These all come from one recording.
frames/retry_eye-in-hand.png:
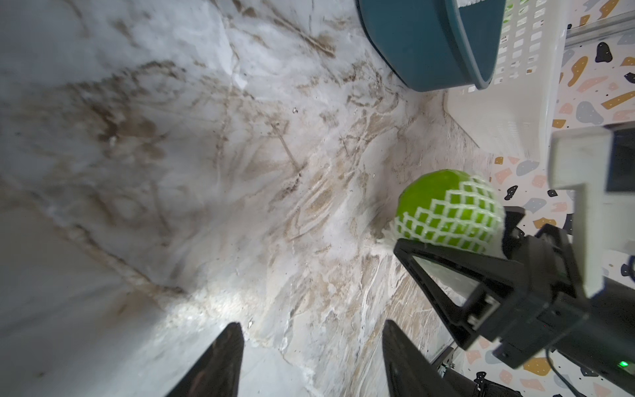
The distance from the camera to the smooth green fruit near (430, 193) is 17.3 cm.
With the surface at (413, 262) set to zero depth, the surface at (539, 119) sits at 5.0 cm.
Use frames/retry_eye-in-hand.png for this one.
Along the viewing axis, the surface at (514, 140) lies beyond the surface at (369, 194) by 11.2 cm.
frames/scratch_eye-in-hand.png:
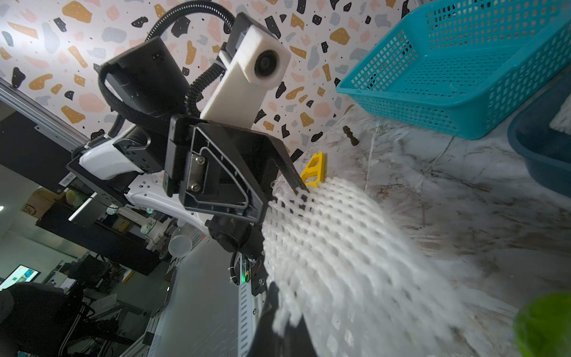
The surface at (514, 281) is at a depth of 19.7 cm.
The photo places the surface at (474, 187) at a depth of 26.9 cm.
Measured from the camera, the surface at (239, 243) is 43.7 cm away.
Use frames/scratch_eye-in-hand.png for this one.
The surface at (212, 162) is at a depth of 14.6 cm.
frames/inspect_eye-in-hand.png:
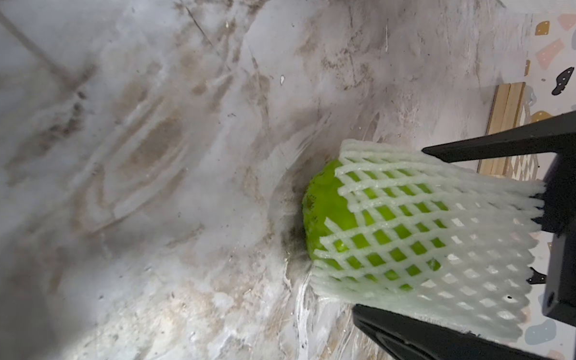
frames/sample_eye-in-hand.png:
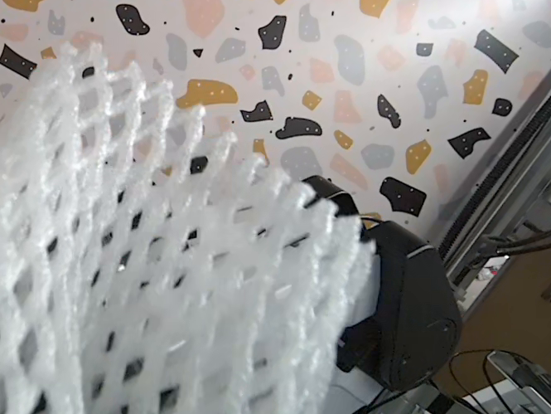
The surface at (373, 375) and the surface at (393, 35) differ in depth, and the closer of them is the surface at (373, 375).
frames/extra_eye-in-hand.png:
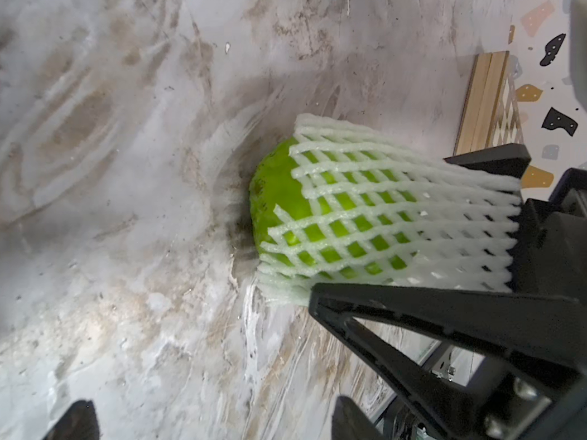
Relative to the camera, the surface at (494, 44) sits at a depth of 54.6 cm.
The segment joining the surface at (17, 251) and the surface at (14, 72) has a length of 4.8 cm.
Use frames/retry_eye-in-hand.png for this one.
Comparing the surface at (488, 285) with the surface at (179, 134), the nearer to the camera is the surface at (179, 134).
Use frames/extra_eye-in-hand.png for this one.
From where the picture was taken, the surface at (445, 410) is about 15.1 cm away.
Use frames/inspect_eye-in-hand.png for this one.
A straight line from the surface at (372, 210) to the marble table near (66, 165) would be 12.0 cm long.
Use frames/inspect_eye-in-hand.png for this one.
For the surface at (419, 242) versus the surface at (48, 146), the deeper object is the surface at (419, 242).
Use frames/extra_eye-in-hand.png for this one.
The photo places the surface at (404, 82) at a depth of 31.7 cm.
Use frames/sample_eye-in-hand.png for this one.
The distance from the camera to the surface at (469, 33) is 79.4 cm.
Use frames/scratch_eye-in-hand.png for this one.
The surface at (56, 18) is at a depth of 50.3 cm.
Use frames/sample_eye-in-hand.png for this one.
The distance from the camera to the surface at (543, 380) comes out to 74.2 cm.
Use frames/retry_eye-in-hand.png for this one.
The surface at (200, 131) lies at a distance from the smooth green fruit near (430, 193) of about 16.0 cm.
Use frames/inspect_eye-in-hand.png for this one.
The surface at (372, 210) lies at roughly 15.0 cm from the camera.
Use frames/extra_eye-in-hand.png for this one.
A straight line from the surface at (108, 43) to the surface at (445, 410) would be 16.7 cm long.
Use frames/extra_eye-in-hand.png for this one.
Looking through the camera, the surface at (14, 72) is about 8.9 cm away.
